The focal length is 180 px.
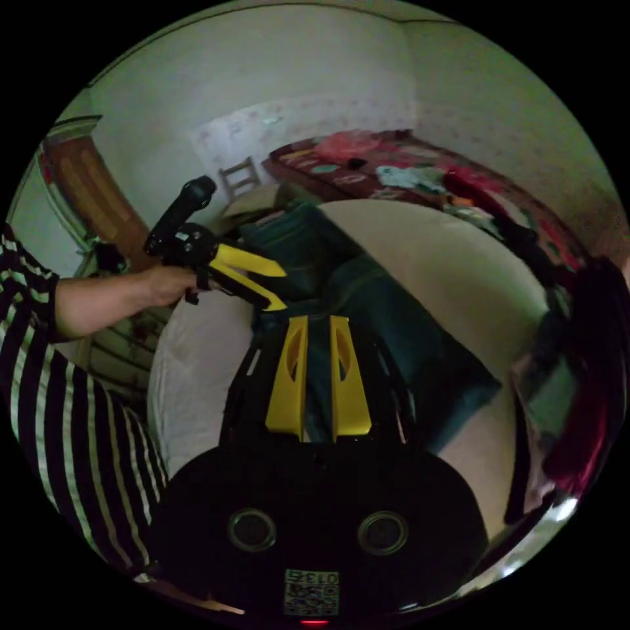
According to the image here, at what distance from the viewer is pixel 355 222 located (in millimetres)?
502

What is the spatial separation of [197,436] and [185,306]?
347mm

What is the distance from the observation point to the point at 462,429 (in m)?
0.219

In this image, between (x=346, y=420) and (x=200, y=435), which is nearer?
(x=346, y=420)

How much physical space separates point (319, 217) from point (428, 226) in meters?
0.332

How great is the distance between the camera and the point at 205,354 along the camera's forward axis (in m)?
0.367

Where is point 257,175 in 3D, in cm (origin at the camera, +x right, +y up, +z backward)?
(-65.0, 157.1, -159.0)

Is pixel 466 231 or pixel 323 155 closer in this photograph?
pixel 466 231

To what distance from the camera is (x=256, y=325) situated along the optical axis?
1.129 ft

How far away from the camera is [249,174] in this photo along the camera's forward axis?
155.7cm

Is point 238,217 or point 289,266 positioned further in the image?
point 238,217

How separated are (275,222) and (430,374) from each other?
50.4 cm

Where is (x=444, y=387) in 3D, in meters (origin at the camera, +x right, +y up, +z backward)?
(0.196, -0.104, -0.233)

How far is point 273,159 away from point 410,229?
192.9cm

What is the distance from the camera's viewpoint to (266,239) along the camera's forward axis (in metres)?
0.451

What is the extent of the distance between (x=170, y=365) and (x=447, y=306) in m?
0.660

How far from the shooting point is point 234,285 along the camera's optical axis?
8.22 inches

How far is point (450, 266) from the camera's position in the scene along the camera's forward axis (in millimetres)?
375

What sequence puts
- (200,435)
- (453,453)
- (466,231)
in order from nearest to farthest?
(453,453)
(200,435)
(466,231)

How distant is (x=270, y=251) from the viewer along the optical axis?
433 mm

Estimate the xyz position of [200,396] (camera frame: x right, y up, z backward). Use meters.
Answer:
(-0.244, -0.161, -0.322)

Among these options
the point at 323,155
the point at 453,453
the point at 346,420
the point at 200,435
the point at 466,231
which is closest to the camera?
the point at 346,420

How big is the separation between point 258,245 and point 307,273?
0.175 meters
